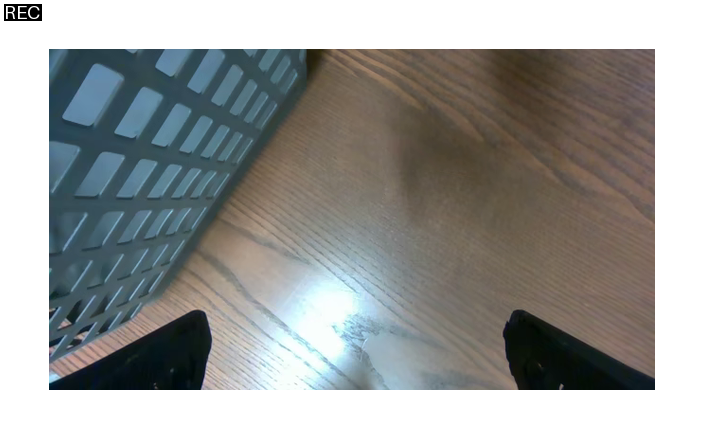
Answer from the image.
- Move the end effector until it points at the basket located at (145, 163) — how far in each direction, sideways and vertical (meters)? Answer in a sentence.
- Move 0.117 m to the left and 0.026 m up to align with the basket located at (145, 163).
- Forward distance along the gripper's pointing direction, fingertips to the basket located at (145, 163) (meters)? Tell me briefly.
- 0.097 m from the fingertips.
